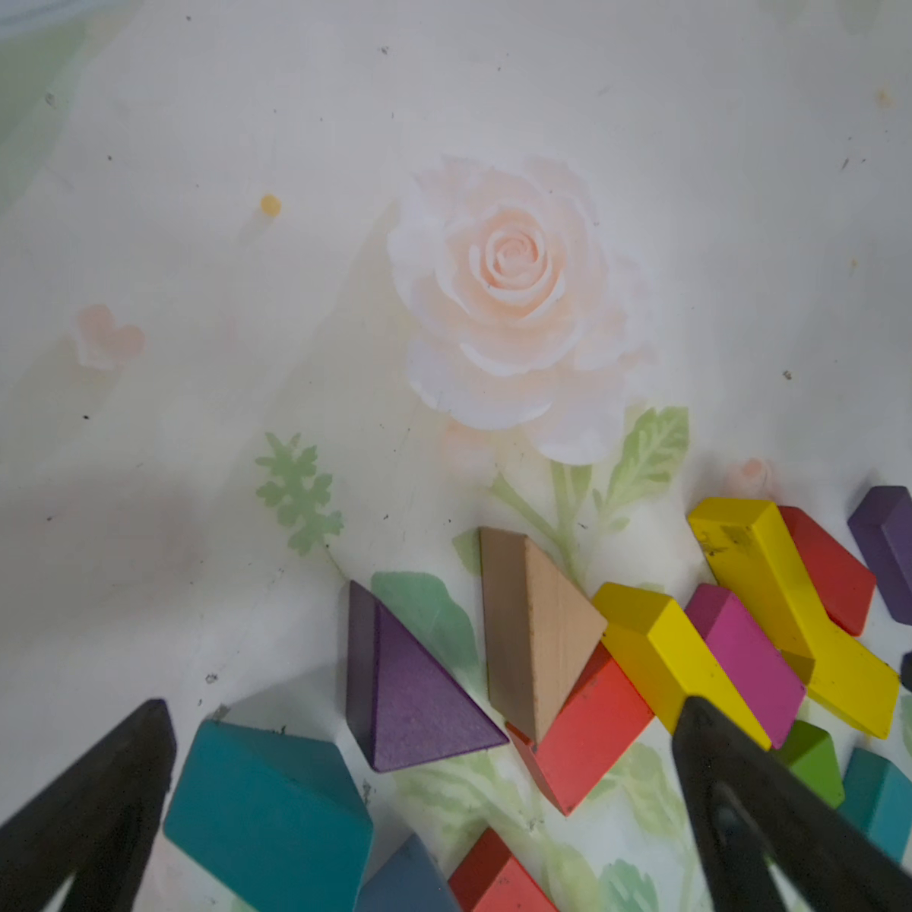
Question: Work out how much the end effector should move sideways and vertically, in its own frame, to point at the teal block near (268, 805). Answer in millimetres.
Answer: Left 41 mm, then down 46 mm

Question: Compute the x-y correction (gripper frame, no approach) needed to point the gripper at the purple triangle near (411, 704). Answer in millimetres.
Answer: Left 5 mm, then down 32 mm

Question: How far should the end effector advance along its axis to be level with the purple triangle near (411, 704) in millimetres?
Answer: 29 mm

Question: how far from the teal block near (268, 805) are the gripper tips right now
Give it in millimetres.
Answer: 63 mm

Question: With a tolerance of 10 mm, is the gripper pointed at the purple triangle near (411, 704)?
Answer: No

